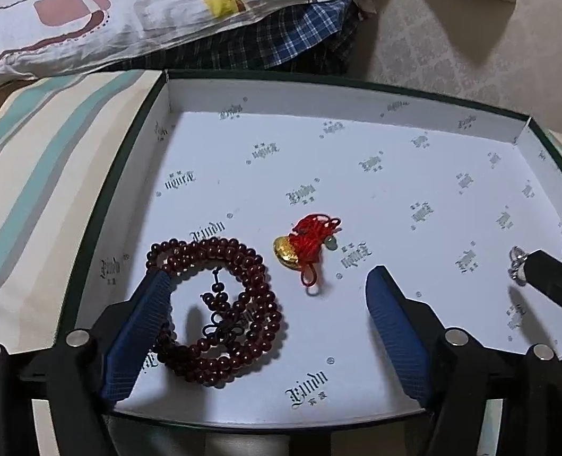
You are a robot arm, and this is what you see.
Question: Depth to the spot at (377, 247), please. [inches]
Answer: Maybe 6.9 in.

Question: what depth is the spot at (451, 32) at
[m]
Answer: That's 0.627 m.

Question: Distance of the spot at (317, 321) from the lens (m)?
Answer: I'd estimate 0.146 m.

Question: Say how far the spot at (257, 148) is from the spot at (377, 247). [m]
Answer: About 0.100 m.

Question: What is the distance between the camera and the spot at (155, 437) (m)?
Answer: It's roughly 0.105 m from the lens.

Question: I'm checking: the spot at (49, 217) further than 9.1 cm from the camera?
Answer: yes

